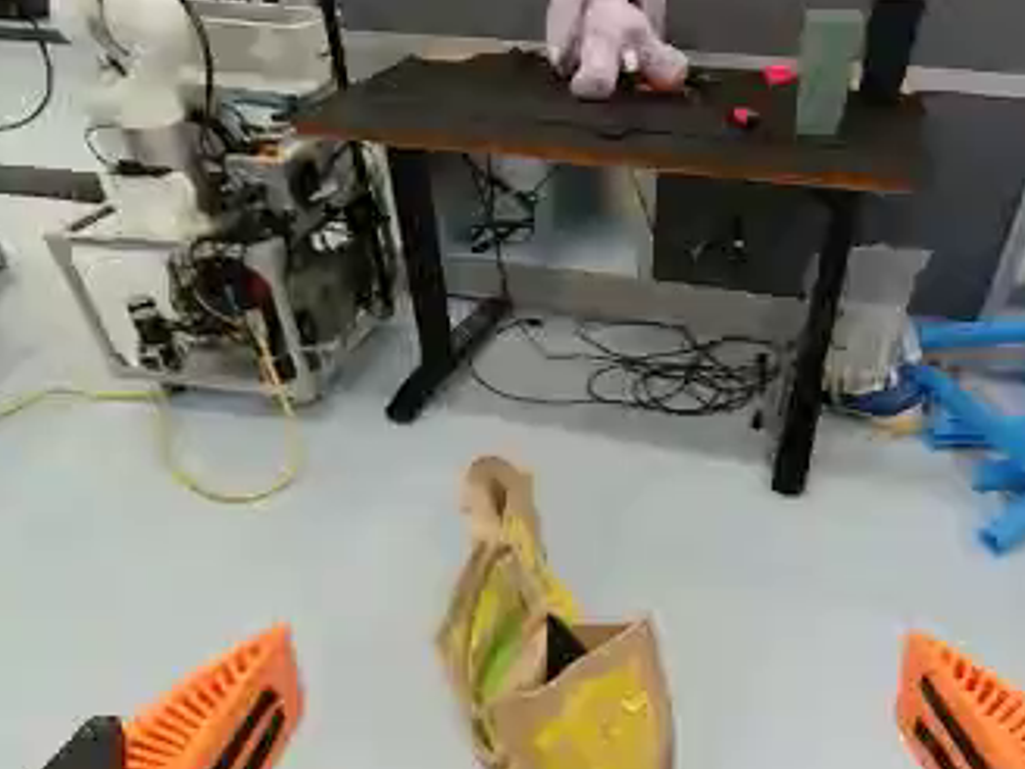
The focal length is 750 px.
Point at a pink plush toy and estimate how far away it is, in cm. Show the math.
Location: (604, 23)
Opposite edges: (553, 71), (649, 13)
Span in the image = √((649 − 553)² + (71 − 13)²) = 112 px
Real span ≈ 21.6 cm
Distance = focal length × real span / span in the image = 750 × 21.6 / 112 = 144.6 cm
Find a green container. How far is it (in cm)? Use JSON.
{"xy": [829, 67], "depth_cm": 117.0}
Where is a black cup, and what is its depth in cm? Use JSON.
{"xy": [892, 48], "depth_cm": 130.6}
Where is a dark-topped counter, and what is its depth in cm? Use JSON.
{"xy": [420, 104], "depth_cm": 138.6}
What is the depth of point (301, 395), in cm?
170.1
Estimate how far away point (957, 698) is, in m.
0.154
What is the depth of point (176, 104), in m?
1.404
